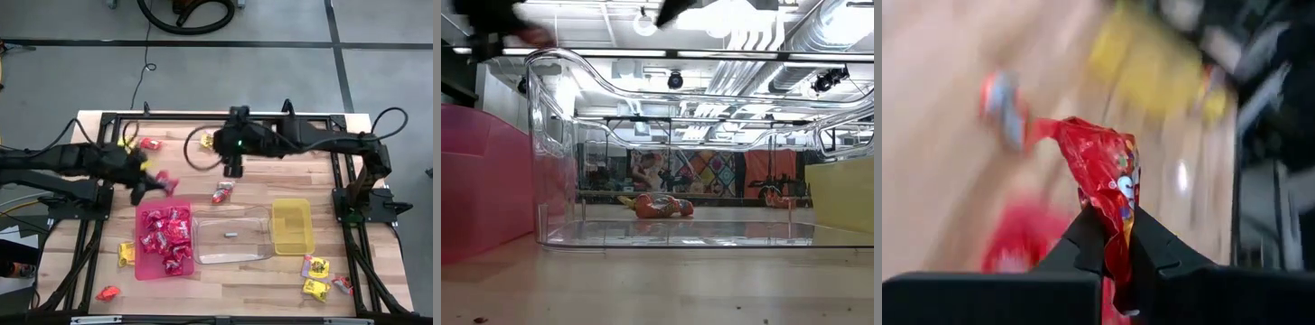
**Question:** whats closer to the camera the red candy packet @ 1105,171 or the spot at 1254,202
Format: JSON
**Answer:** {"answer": "red candy packet @ 1105,171"}

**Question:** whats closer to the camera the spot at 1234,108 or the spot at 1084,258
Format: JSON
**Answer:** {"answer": "spot at 1084,258"}

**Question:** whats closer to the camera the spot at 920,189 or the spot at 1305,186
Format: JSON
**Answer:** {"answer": "spot at 920,189"}

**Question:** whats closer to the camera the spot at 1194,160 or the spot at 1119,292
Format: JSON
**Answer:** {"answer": "spot at 1119,292"}

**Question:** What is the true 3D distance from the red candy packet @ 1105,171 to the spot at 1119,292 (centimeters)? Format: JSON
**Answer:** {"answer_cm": 3.6}

